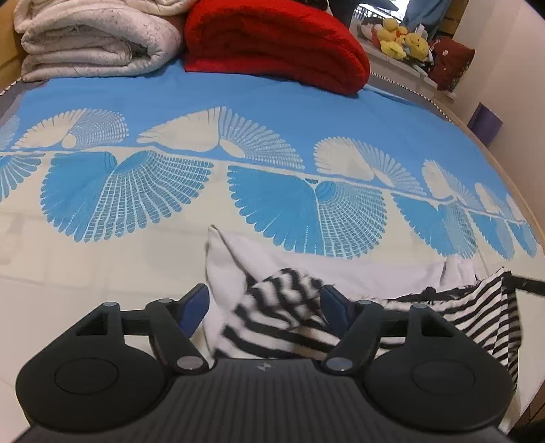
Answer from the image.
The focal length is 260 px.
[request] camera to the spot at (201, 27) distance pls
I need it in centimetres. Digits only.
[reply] 47.8
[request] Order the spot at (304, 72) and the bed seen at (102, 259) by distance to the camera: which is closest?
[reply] bed seen at (102, 259)
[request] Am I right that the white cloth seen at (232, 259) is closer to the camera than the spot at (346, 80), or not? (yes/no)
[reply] yes
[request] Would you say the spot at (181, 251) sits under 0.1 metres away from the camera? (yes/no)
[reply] no
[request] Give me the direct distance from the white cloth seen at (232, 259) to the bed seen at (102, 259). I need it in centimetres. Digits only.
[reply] 14.4
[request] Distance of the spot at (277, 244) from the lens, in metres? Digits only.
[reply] 0.301
